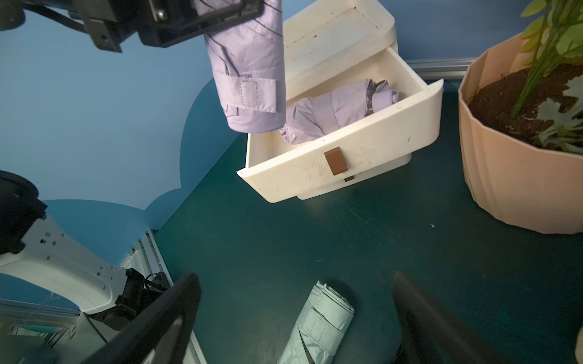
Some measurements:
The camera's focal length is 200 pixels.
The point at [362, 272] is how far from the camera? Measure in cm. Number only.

35.5

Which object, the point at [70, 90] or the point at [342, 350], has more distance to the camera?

point at [70, 90]

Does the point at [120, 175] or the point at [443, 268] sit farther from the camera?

point at [120, 175]

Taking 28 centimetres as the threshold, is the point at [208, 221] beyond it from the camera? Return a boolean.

True

